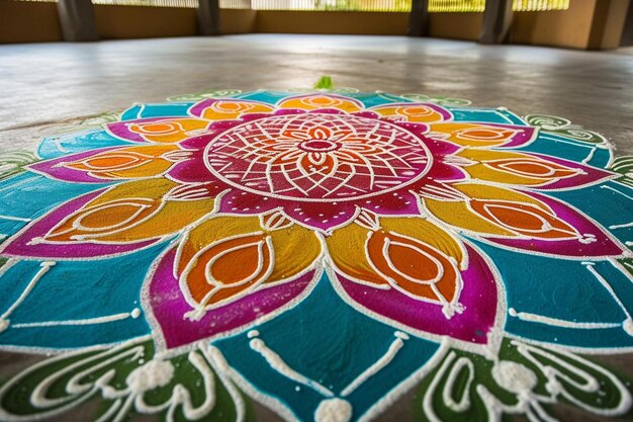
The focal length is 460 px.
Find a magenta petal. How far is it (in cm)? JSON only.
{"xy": [215, 318], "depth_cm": 68.8}
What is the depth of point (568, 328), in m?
0.68
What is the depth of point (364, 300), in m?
0.73
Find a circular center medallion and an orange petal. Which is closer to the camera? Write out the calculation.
Circular center medallion: at (319, 156), depth ≈ 128.2 cm
Orange petal: at (130, 214), depth ≈ 96.3 cm
Depths: 96.3 < 128.2
Closer: orange petal
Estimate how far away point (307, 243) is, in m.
0.86
